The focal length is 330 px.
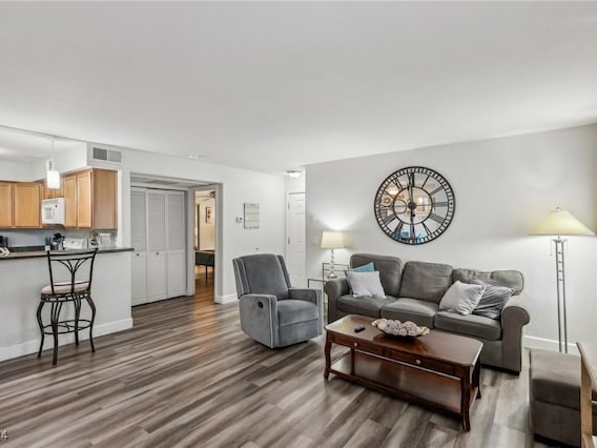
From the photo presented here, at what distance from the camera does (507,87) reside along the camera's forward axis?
2561mm

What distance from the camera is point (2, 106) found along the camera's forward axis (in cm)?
275

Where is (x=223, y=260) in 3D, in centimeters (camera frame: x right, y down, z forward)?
(-132, 64, 567)

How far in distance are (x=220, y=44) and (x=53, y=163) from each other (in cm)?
423

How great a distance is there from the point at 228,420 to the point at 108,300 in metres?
2.63

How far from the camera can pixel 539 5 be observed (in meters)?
1.60

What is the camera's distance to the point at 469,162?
13.9 feet

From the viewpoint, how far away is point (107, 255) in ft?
13.3

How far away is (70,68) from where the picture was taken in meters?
2.11

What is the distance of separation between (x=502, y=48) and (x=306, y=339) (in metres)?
3.20

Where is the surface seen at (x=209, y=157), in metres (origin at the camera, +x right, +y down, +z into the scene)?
(-1.37, -1.02, 4.96)

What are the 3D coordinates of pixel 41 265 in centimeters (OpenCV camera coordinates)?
(-285, 46, 350)

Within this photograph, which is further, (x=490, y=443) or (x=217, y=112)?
(x=217, y=112)

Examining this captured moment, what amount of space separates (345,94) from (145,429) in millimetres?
2853

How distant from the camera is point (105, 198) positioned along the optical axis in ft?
14.0

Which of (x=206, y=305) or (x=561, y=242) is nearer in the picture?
(x=561, y=242)

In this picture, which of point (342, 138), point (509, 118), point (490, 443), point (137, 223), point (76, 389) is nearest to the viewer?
point (490, 443)

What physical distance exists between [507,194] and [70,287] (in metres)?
5.00

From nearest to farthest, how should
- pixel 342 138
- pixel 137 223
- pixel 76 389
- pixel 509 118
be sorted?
pixel 76 389
pixel 509 118
pixel 342 138
pixel 137 223

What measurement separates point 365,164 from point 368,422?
143 inches

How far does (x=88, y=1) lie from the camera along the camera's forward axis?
147 cm

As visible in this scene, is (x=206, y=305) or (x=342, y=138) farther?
(x=206, y=305)

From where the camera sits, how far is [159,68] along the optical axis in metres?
2.15
